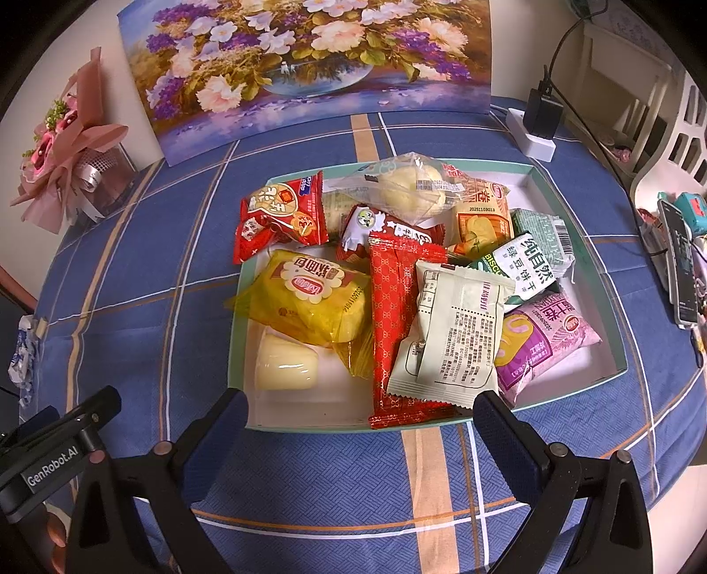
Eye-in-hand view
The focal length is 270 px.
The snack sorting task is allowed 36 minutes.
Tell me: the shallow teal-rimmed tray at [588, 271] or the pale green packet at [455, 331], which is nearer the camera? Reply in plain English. Looking at the shallow teal-rimmed tray at [588, 271] and the pale green packet at [455, 331], the camera sits closer to the pale green packet.
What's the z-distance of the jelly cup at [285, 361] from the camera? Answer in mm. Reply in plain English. The depth of the jelly cup at [285, 361] is 163 mm.
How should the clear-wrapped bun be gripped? Gently, without squashing it
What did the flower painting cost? Can't tell from the photo
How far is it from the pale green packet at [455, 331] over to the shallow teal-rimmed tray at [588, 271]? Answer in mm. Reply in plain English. Measured point to point, the pale green packet at [455, 331] and the shallow teal-rimmed tray at [588, 271] are 162 mm apart.
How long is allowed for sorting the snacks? The snack sorting is allowed 36 minutes.
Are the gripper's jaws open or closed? Open
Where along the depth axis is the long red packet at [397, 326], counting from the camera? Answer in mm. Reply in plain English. In camera coordinates, the long red packet at [397, 326] has a depth of 158 mm.
